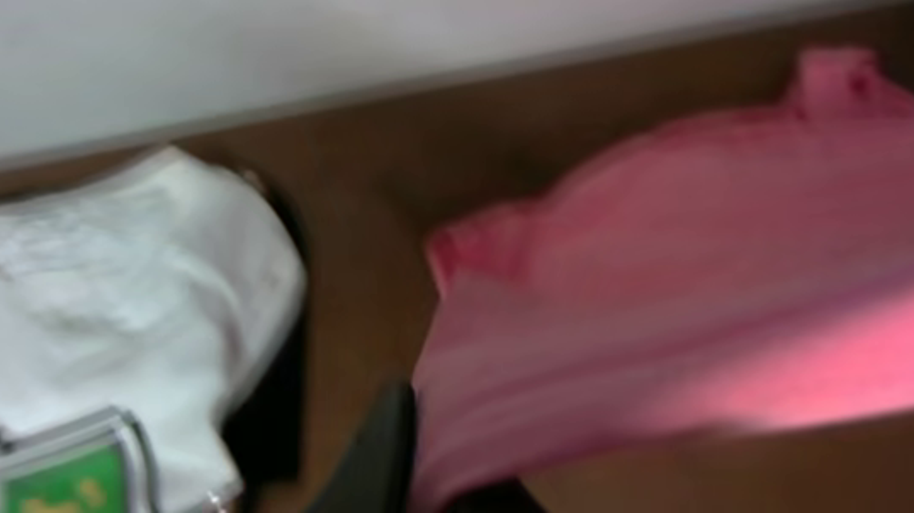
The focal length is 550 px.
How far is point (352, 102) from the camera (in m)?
0.507
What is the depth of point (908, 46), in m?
0.490
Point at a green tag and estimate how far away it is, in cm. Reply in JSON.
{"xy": [78, 486], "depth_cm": 30.1}
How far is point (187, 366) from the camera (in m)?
0.316
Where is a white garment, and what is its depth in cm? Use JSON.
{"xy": [63, 303], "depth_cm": 34.1}
